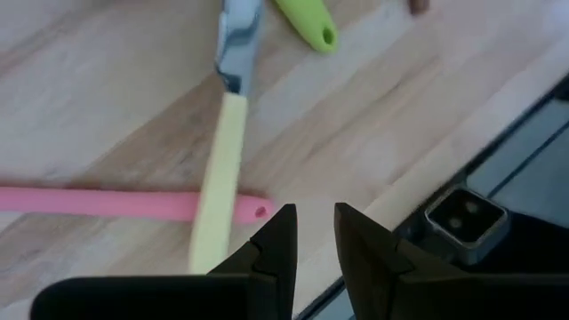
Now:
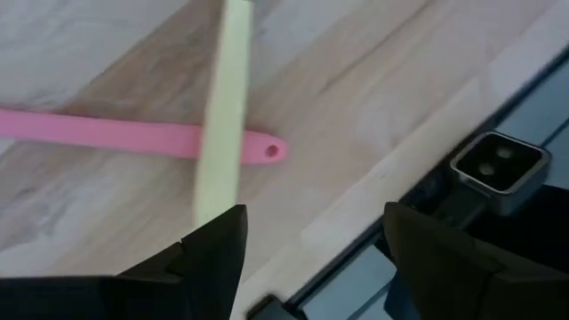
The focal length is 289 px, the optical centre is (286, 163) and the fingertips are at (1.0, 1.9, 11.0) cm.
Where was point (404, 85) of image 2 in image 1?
[384, 146]
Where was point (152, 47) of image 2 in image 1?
[157, 127]
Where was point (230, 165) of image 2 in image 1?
[224, 223]
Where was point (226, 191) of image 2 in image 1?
[218, 246]
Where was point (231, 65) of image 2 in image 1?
[227, 143]
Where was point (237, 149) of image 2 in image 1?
[231, 209]
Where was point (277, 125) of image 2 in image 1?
[265, 190]
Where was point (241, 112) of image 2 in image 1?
[234, 179]
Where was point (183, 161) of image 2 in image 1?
[180, 222]
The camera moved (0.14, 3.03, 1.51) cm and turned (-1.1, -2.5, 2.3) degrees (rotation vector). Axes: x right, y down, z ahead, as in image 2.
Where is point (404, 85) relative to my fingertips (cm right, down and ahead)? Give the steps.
Match in image 1: (384, 146)
Lens distortion: small
Corrected for the turn = (384, 146) rotated by (1.1, 2.5, -2.3) degrees = (398, 136)
Shift in y = 136 - 85 = 51 px
Pixels from centre = 136 - 163 = -27 px
Depth = (focal length * move down - pixels from centre * move ahead) / shift = (289 * 3.03 - (-27) * 1.51) / 51 = (875.67 - (-40.77)) / 51 = 916.44 / 51 = 18.0 cm
Right of the camera = (x - centre x) * depth / focal length = (404 - 286) * 18.0 / 289 = 7.3 cm
Down from the camera = (y - centre y) * depth / focal length = (85 - 163) * 18.0 / 289 = -4.9 cm
From the fingertips = (right, down, depth) - fingertips = (7.3, -4.9, 18.0) - (1.0, 1.9, 11.0) = (6.3, -6.8, 7.0) cm
Would closing now pinch that exact spot? no
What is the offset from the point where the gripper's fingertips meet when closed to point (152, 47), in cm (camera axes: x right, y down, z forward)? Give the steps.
Match in image 1: (157, 127)
Lens distortion: small
Corrected for the turn = (157, 127) rotated by (1.1, 2.5, -2.3) degrees = (170, 127)
Shift in y = 127 - 47 = 80 px
Pixels from centre = 127 - 163 = -36 px
Depth = (focal length * move down - pixels from centre * move ahead) / shift = (289 * 3.03 - (-36) * 1.51) / 80 = (875.67 - (-54.36)) / 80 = 930.03 / 80 = 11.6 cm
Right of the camera = (x - centre x) * depth / focal length = (152 - 286) * 11.6 / 289 = -5.4 cm
Down from the camera = (y - centre y) * depth / focal length = (47 - 163) * 11.6 / 289 = -4.7 cm
From the fingertips = (right, down, depth) - fingertips = (-5.4, -4.7, 11.6) - (1.0, 1.9, 11.0) = (-6.4, -6.6, 0.6) cm
Would closing now pinch that exact spot? no
